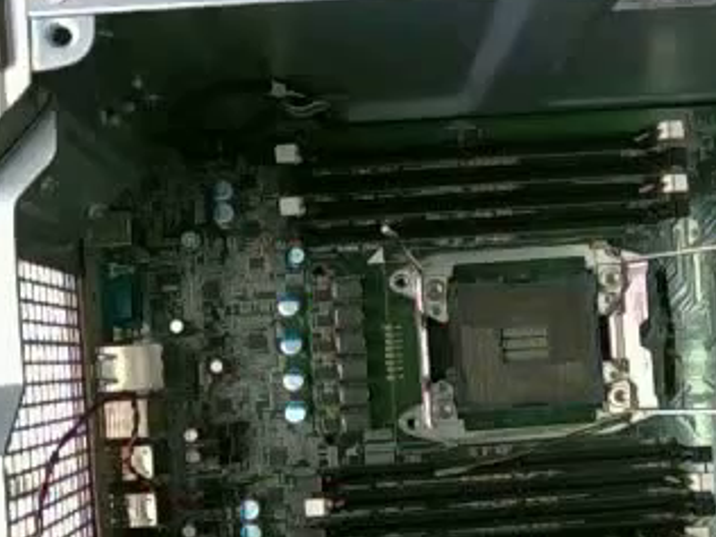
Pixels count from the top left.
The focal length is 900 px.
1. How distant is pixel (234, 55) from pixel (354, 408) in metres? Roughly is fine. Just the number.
0.15
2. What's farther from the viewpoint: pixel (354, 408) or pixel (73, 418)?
pixel (354, 408)
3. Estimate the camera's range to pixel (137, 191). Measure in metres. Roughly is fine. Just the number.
0.36
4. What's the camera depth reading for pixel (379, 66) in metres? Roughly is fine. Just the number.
0.30
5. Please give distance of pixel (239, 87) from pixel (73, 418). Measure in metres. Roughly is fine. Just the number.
0.12
